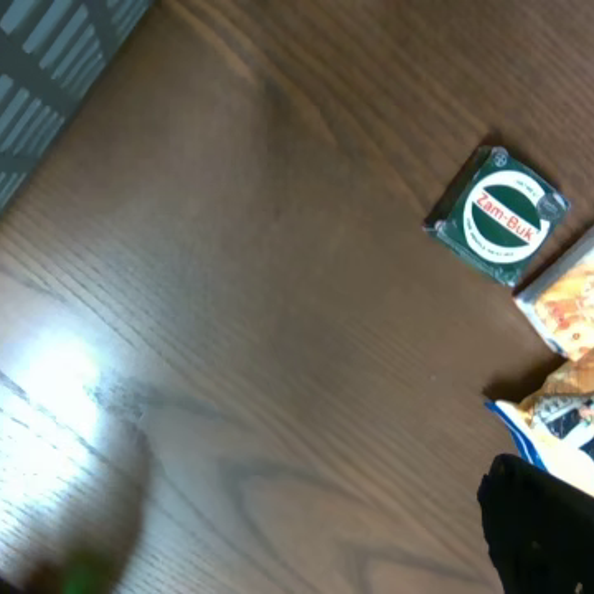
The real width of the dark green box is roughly 0.06 meters.
